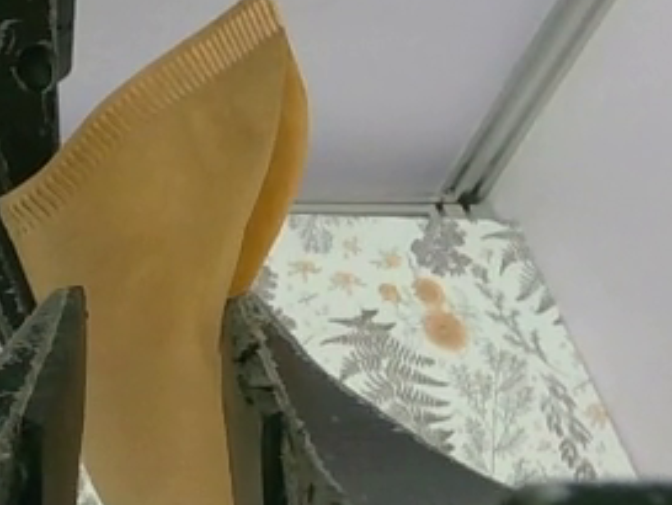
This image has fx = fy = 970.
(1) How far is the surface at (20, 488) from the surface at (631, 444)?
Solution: 83.0 cm.
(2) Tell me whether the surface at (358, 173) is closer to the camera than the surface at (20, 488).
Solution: No.
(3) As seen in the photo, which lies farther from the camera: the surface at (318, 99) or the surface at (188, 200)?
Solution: The surface at (318, 99).
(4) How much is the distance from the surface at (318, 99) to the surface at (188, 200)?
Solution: 72.5 cm.
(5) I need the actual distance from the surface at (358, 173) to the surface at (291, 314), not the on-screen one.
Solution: 21.4 cm.
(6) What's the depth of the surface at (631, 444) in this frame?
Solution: 85.5 cm.
